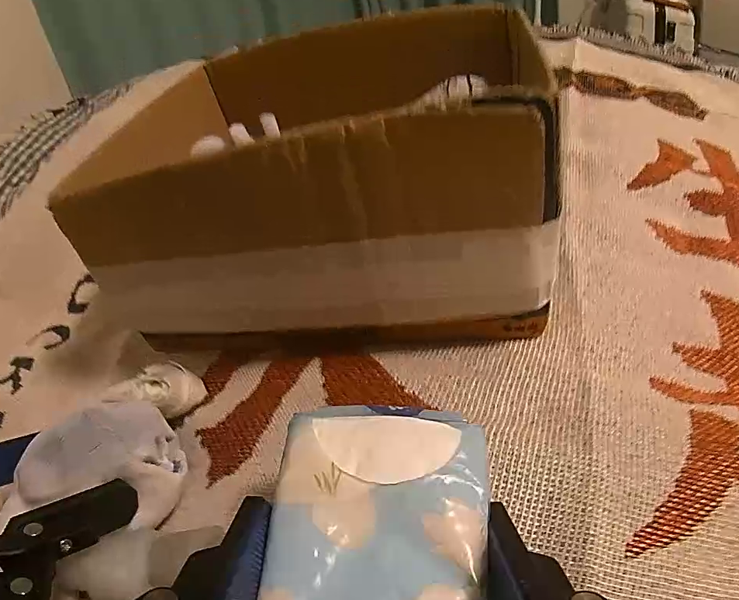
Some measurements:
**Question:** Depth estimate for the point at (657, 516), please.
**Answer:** About 11.8cm from the camera.

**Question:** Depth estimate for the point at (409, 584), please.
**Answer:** About 8.6cm from the camera.

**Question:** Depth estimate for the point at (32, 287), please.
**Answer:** About 33.8cm from the camera.

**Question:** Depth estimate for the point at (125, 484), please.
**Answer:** About 14.6cm from the camera.

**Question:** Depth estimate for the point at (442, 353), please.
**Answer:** About 19.8cm from the camera.

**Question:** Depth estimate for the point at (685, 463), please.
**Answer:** About 12.9cm from the camera.

